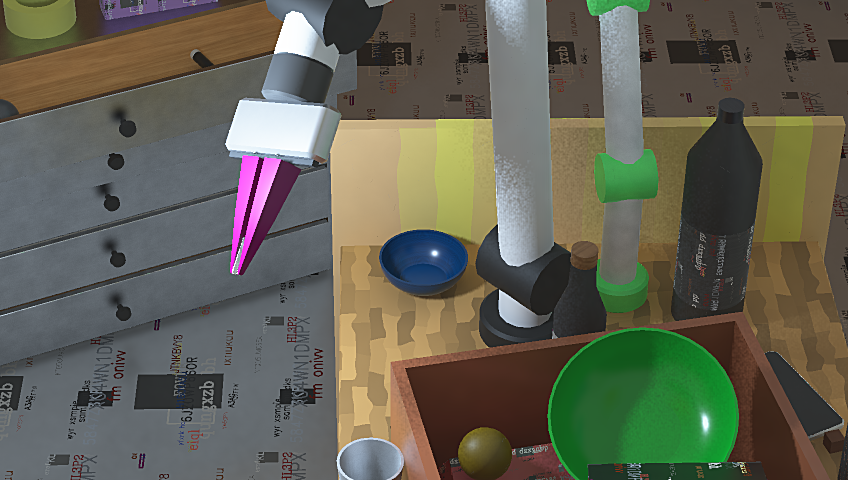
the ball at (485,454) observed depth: 219 cm
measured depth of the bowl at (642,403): 226 cm
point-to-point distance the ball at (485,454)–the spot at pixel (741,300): 52 cm
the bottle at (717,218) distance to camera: 246 cm
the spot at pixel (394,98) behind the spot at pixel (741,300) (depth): 179 cm
